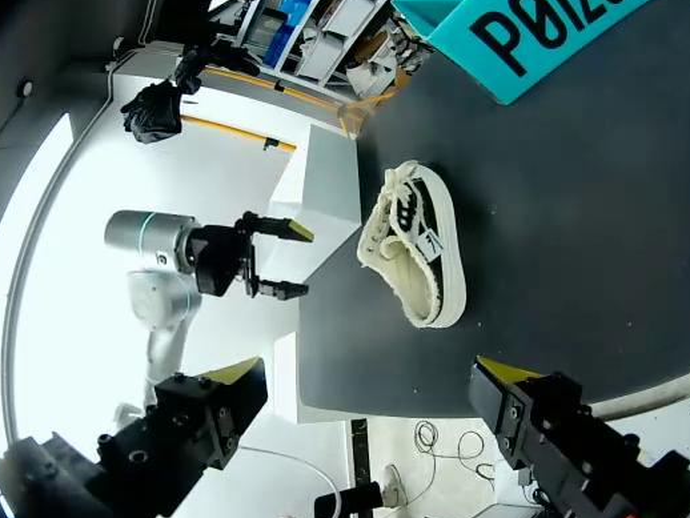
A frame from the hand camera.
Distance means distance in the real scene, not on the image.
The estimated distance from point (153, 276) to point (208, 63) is 78.1 inches.
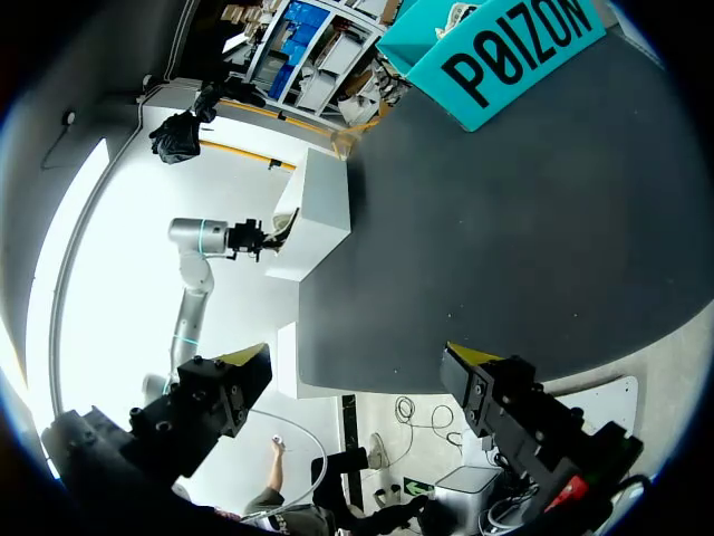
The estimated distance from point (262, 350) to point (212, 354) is 63.1 inches.
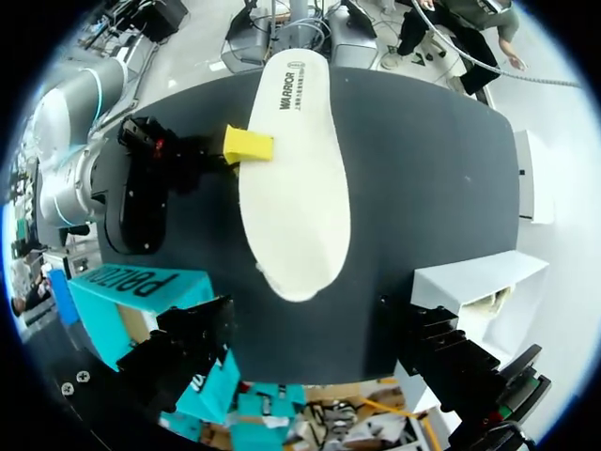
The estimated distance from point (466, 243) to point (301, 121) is 16.1 inches.
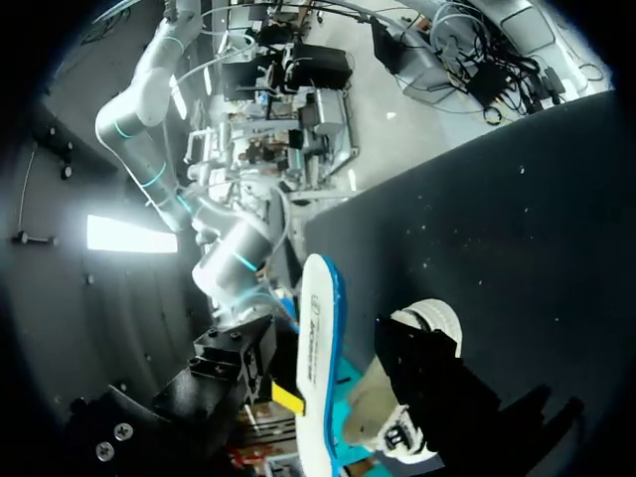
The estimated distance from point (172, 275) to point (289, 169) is 133.3 inches.
